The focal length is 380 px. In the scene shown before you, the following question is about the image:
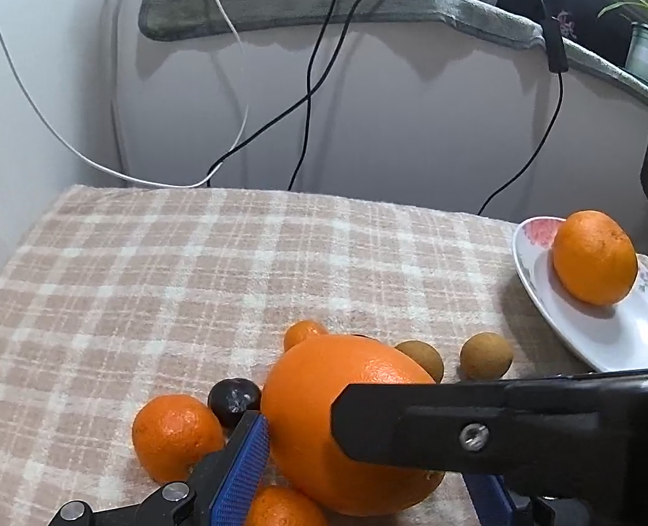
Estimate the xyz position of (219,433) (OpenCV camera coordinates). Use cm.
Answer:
(-4.2, 6.4, 13.0)

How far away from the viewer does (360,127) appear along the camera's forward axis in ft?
1.356

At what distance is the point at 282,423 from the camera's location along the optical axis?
0.363ft

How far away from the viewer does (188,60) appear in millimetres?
352

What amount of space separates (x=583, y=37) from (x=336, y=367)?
1284mm

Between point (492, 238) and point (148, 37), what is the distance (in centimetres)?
39.9

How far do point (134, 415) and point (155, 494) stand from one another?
0.093m

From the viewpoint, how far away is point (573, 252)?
217mm

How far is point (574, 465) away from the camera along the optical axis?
0.037 metres

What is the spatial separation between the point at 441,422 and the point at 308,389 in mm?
57

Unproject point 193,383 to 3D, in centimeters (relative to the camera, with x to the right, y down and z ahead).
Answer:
(-6.4, 5.5, 16.5)

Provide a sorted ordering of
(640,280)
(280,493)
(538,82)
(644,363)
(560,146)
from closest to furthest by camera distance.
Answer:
(280,493)
(644,363)
(640,280)
(538,82)
(560,146)

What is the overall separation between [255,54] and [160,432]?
372mm

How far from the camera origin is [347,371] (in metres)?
0.113

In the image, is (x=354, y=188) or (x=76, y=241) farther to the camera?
(x=354, y=188)

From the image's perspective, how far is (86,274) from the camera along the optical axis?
212 millimetres

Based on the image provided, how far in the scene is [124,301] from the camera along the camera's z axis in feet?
0.648

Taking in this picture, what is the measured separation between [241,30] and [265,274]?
28.0 cm

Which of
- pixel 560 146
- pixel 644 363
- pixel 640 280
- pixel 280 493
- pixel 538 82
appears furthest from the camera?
pixel 560 146

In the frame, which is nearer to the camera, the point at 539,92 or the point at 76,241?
the point at 76,241

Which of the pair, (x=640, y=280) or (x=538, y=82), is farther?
(x=538, y=82)

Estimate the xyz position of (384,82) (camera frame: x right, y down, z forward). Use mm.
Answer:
(61, -202, 377)

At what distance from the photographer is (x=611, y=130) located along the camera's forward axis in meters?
0.379
